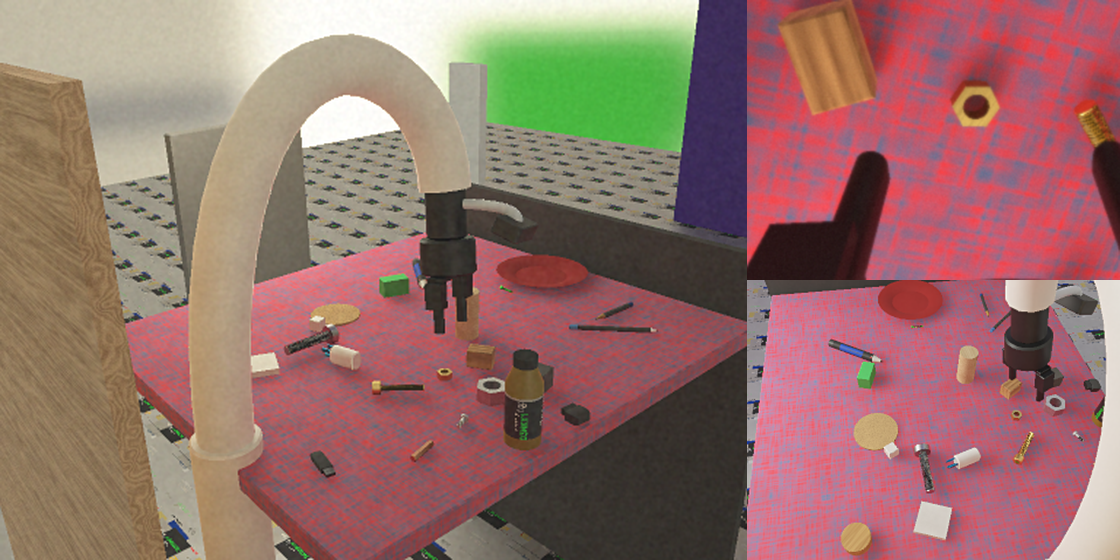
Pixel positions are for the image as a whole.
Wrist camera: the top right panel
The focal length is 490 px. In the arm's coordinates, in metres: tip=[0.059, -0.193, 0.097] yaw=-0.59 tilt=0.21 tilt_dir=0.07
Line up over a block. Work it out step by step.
Block: at (829, 55)
Where the gripper would land: (961, 93)
Gap right in the image: about -0.052 m
Gap up in the image: about 0.027 m
Image right, in the arm's axes = (cos(yaw), sin(yaw)) = (cos(-0.59), sin(-0.59)) = (0.831, -0.556)
Image up, in the arm's axes = (-sin(yaw), cos(yaw)) = (0.556, 0.831)
Move = gap right * image right + gap up * image up = -0.052 * (0.831, -0.556) + 0.027 * (0.556, 0.831) = (-0.028, 0.051) m
New position = tip + move = (0.059, -0.193) + (-0.028, 0.051) = (0.031, -0.142) m
Distance to move = sqrt((-0.028)^2 + 0.051^2) = 0.058 m
Lined up before moving (within 0.02 m)? 0.058 >= 0.02, so no
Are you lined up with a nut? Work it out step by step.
Nut: at (979, 114)
Where the gripper would land: (961, 93)
Gap right in the image: about 0.009 m
Gap up in the image: about -0.013 m
Image right, in the arm's axes = (cos(yaw), sin(yaw)) = (cos(-0.59), sin(-0.59)) = (0.831, -0.556)
Image up, in the arm's axes = (-sin(yaw), cos(yaw)) = (0.556, 0.831)
Move = gap right * image right + gap up * image up = 0.009 * (0.831, -0.556) + (-0.013) * (0.556, 0.831) = (0.000, -0.016) m
New position = tip + move = (0.059, -0.193) + (0.000, -0.016) = (0.059, -0.209) m
Distance to move = sqrt(0.000^2 + (-0.016)^2) = 0.016 m
Lined up (within 0.02 m)? 0.016 < 0.02, so yes
